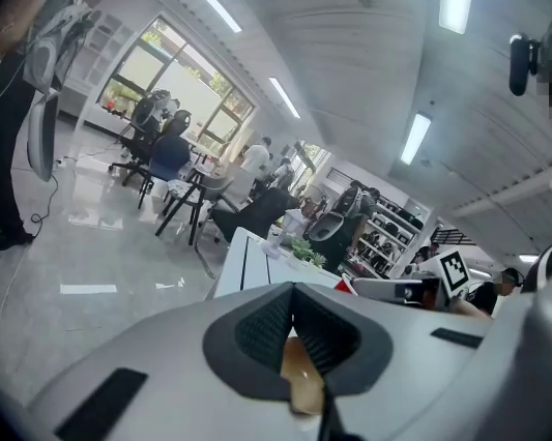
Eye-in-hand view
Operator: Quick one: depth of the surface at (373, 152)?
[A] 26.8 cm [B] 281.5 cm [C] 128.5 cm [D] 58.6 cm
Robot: B
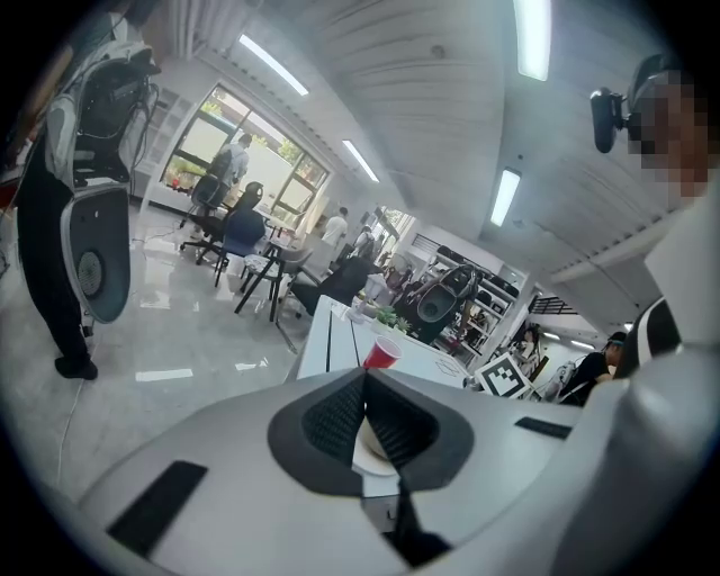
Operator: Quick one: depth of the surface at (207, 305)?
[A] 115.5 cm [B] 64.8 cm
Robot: A
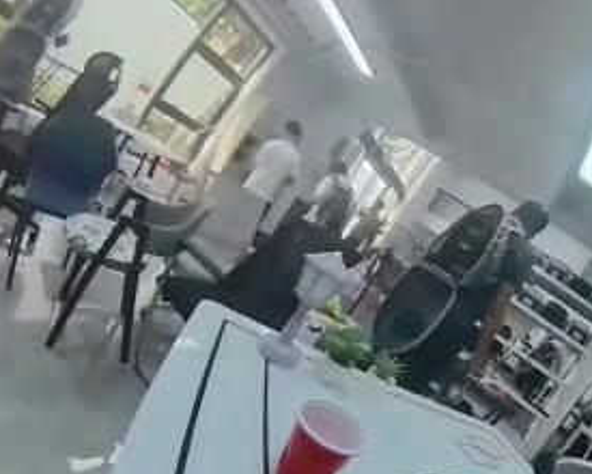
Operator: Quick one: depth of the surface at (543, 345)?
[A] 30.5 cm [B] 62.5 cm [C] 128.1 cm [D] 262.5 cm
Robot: D
